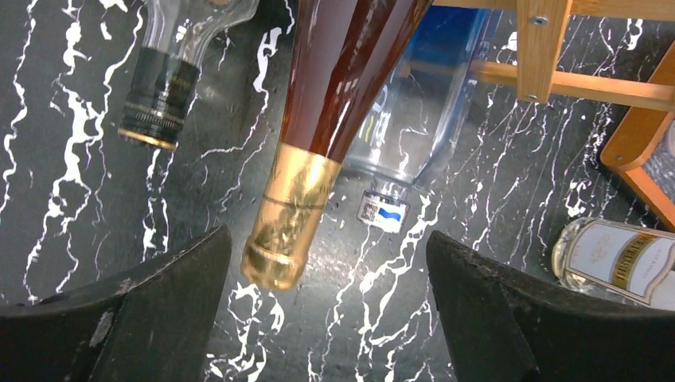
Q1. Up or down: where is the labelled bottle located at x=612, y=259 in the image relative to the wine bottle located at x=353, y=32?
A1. down

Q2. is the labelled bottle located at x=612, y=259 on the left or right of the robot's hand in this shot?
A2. right

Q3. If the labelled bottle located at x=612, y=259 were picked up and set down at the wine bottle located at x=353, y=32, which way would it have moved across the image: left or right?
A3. left

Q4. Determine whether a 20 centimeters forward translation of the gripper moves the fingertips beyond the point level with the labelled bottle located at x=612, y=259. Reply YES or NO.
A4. YES.

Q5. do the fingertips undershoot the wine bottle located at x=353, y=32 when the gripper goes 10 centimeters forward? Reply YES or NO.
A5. NO.

